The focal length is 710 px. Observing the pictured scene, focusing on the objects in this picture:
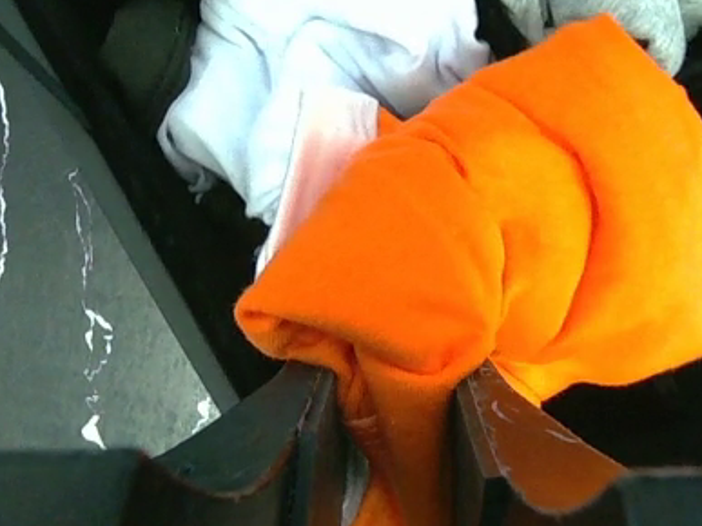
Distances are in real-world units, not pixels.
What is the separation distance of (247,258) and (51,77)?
0.208ft

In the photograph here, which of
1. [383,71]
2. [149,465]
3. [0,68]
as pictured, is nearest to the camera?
[149,465]

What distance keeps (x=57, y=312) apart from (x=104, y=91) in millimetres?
96

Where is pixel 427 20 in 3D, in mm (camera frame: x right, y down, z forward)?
(16, -52, 149)

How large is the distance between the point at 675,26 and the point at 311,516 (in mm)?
127

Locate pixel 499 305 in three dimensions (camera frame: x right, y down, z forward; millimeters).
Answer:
(24, 7, 110)

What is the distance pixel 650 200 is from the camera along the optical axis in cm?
11.2

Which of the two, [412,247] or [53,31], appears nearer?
[412,247]

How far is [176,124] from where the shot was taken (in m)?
0.162

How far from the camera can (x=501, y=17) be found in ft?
0.487

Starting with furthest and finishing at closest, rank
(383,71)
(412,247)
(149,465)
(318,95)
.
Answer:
(383,71)
(318,95)
(412,247)
(149,465)

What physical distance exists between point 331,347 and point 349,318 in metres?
0.011

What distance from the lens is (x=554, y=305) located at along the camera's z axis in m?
0.114

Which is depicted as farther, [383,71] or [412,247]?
[383,71]

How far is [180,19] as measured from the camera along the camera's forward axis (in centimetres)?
17.0

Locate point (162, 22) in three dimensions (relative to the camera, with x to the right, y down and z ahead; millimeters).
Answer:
(-42, -54, 162)

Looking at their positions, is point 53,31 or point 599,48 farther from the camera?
point 53,31

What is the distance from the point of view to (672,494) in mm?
33

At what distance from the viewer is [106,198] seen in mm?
141

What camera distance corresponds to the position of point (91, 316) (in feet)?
0.728

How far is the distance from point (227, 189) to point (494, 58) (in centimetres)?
7.1

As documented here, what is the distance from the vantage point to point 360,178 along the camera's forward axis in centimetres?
11.4

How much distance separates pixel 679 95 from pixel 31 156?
7.13 inches
